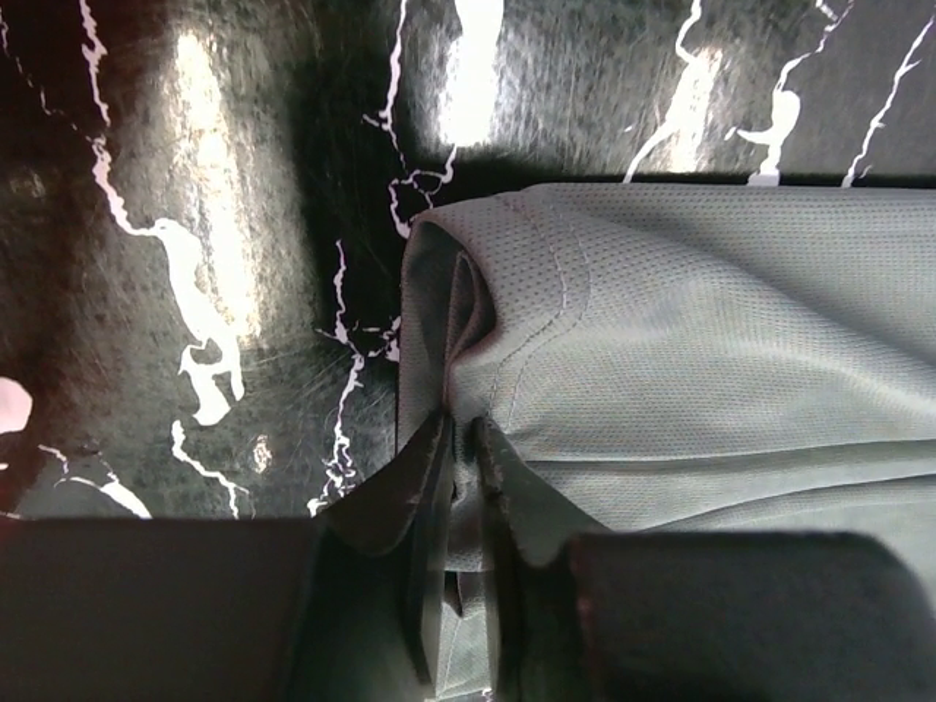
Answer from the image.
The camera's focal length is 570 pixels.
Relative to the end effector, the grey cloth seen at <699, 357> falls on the right.
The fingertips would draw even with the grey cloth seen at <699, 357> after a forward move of 14 millimeters.
